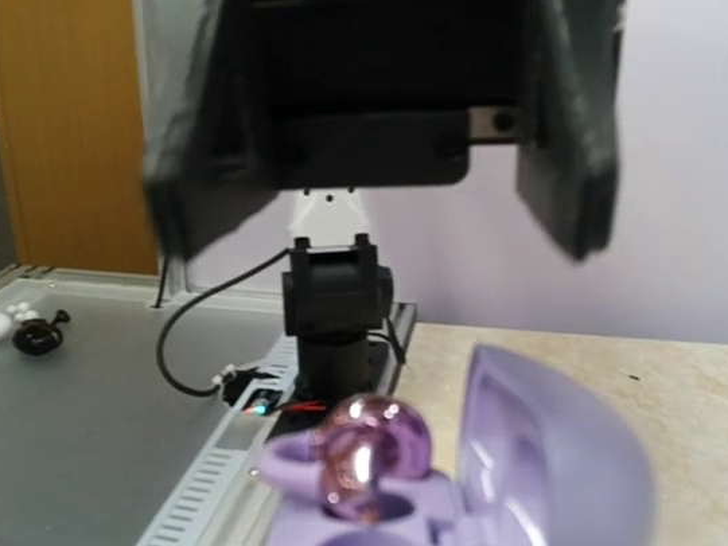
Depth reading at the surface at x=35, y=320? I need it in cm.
70.2 cm
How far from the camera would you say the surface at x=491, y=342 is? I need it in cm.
71.2 cm
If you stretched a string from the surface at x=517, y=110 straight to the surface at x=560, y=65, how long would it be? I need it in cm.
6.6 cm
